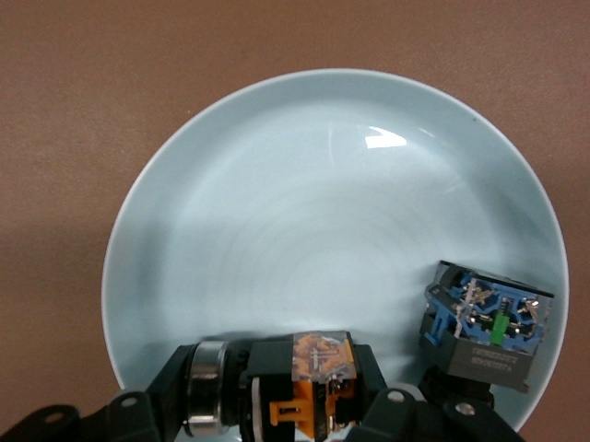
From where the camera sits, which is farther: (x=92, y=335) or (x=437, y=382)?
(x=92, y=335)

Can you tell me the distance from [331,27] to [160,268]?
0.406ft

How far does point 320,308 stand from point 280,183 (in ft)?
0.188

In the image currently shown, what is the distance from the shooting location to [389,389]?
11.7 cm

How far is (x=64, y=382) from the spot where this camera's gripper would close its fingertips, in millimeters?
99

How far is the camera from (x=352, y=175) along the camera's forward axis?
0.497ft

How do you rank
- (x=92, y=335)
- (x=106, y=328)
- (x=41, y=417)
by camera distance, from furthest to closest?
(x=92, y=335), (x=106, y=328), (x=41, y=417)

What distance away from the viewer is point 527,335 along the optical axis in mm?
133

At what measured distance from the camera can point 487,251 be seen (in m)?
0.155

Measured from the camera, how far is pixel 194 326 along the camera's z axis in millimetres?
158

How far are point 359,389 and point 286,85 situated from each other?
115 millimetres

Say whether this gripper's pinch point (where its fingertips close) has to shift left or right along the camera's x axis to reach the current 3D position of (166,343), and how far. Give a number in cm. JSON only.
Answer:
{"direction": "left", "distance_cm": 4.8}

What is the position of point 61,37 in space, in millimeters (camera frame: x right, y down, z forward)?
(-97, -77, 145)

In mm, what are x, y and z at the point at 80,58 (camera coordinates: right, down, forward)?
(-90, -69, 146)

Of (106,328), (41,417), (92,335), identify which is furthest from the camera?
(92,335)

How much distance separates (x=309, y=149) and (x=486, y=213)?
0.080 meters

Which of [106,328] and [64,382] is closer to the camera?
[106,328]

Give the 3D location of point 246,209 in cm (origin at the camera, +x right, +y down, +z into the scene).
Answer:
(-2.2, -0.7, 15.3)

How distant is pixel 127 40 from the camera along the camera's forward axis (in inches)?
5.74

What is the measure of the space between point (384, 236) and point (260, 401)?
82 millimetres

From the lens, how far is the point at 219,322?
6.24 inches

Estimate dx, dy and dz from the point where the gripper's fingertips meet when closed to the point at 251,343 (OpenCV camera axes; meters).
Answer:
(-0.011, -0.009, -0.005)

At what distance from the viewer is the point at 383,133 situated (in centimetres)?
14.8

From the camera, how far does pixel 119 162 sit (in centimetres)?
15.2
